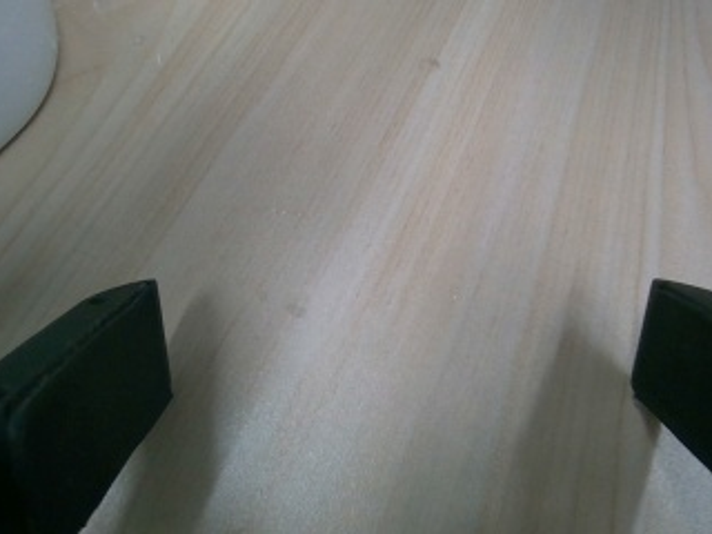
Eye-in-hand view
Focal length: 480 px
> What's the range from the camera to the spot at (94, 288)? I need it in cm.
I'd say 10.5 cm.
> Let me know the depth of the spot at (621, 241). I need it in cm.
I'd say 11.4 cm.
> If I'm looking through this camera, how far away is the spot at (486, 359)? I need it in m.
Looks like 0.100 m.
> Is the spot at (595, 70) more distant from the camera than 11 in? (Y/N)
N
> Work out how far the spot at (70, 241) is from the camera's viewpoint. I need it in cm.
About 11.1 cm.
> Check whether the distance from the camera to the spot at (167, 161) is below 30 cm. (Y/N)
Y
